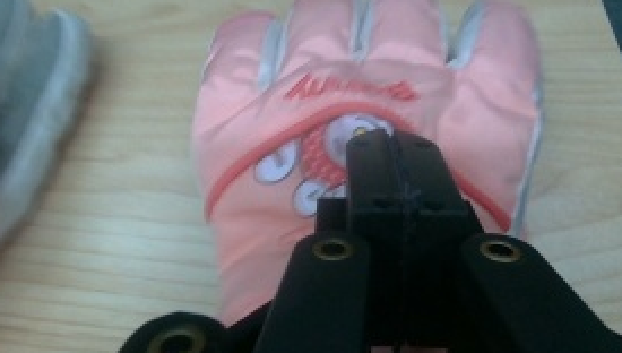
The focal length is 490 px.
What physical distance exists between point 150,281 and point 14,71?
109 mm

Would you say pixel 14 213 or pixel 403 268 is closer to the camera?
pixel 403 268

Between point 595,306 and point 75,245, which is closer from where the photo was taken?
point 595,306

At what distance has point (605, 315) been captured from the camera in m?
0.169

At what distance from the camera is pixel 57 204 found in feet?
0.683

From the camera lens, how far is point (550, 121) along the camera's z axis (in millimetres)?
210

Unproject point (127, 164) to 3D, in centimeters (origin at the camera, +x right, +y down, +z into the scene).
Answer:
(-7.9, -0.6, 21.6)

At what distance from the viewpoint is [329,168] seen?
129 mm

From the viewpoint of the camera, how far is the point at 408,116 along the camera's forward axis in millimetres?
132

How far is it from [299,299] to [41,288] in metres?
0.163

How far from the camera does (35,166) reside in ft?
0.669

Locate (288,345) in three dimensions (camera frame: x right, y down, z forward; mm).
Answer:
(-2, 19, 57)

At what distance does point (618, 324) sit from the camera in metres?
0.167

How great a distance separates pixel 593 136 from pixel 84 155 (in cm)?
22.1

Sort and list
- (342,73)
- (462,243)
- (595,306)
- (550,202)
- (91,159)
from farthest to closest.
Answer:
(91,159)
(550,202)
(595,306)
(342,73)
(462,243)

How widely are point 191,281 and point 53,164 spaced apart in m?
0.087

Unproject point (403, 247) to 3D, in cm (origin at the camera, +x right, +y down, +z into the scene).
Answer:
(1.6, 1.2, 8.3)

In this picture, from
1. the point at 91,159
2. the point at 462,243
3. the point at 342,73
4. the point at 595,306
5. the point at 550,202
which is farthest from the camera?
the point at 91,159

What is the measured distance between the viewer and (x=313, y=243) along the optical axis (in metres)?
0.077

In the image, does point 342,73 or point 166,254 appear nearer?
point 342,73

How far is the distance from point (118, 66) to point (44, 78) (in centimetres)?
4.0

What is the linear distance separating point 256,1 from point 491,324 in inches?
9.24

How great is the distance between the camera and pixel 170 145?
218 millimetres
